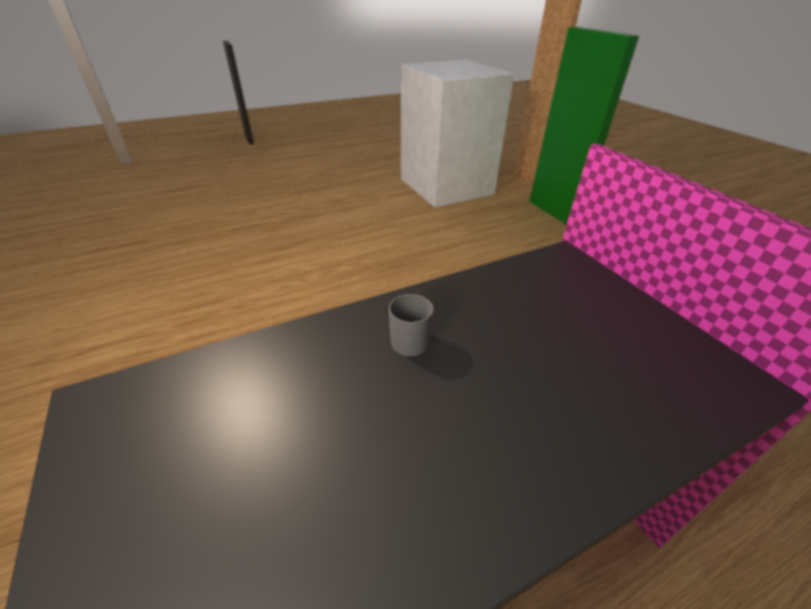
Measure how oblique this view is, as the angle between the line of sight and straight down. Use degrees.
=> 50 degrees
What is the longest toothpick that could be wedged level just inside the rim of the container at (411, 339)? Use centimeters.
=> 8 cm
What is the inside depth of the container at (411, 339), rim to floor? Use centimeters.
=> 8 cm
